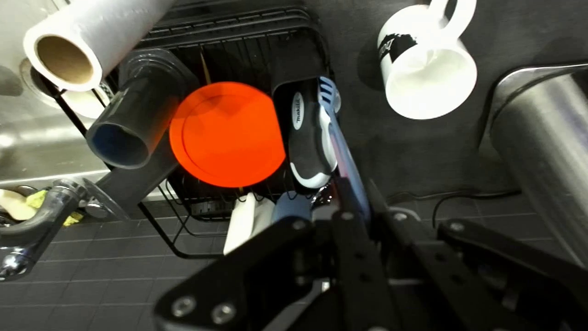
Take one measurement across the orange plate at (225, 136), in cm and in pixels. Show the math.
Physical span ≈ 14.9 cm
Opposite edges: (213, 83), (236, 186)
Span in pixels = √((236 − 213)² + (186 − 83)²) = 106 px
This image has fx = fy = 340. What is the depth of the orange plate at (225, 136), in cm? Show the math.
Distance = focal length × physical span ÷ span in pixels = 340 × 14.9 ÷ 106 = 47.8 cm
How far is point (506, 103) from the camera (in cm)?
44.7
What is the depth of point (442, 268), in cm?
9.1
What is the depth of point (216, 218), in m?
0.609
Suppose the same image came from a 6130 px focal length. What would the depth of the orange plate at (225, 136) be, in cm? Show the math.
Distance = focal length × physical span ÷ span in pixels = 6130 × 14.9 ÷ 106 = 861.7 cm
